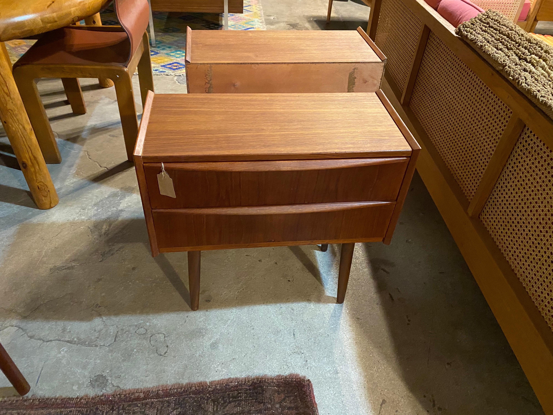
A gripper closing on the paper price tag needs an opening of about 3 centimeters.
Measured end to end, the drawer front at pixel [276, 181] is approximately 52 centimeters.
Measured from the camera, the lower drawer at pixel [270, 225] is 108 centimeters away.
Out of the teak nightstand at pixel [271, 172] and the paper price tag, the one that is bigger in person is the teak nightstand.
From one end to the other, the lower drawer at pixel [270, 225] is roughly 51 centimeters.
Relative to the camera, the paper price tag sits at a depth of 97 centimeters.
